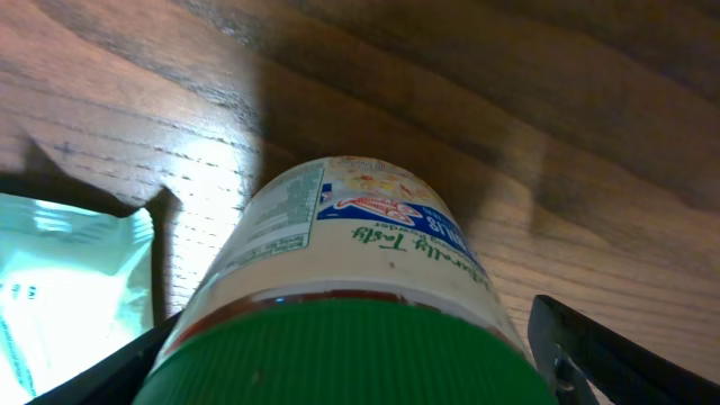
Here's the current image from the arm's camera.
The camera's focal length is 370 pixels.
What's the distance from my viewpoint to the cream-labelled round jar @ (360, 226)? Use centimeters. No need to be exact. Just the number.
6

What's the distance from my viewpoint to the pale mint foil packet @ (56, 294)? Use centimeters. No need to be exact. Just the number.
9

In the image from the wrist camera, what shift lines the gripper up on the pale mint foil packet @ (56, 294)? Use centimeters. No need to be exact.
left: 8 and up: 1

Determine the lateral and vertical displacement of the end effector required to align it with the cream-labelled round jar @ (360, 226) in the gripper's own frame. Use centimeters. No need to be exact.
right: 0 and up: 4

